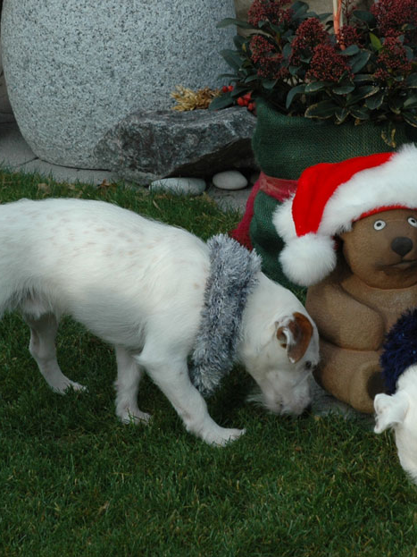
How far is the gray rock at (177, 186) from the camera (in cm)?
670.3
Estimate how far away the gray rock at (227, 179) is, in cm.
684.4
